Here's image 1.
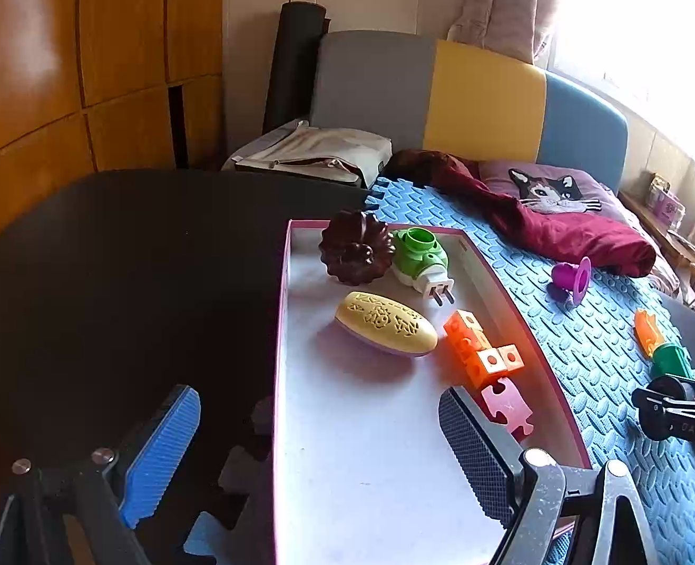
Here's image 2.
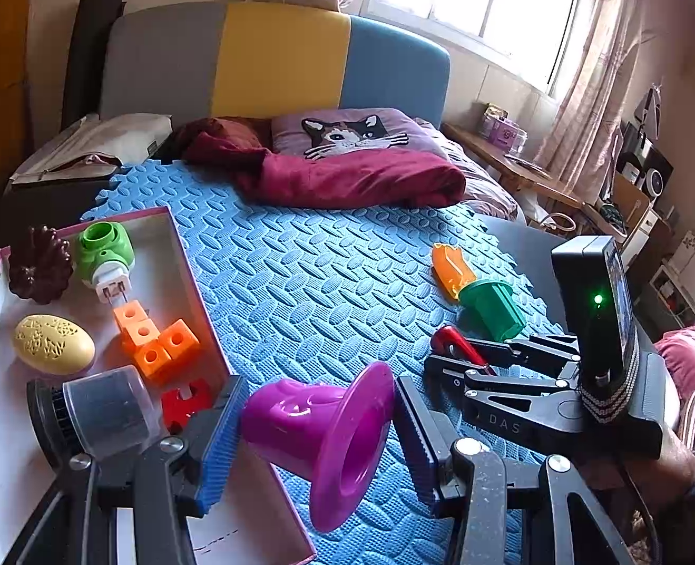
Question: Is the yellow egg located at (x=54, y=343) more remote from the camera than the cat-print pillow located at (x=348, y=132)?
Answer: no

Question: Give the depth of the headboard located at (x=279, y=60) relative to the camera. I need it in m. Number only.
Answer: 0.763

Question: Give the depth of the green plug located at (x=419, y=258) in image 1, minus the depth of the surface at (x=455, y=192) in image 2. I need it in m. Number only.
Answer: -0.172

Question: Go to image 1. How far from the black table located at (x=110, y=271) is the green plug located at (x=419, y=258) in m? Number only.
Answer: 0.328

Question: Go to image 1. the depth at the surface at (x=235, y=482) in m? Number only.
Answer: 0.148

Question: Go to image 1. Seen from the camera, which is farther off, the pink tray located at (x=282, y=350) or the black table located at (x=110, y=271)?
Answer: black table

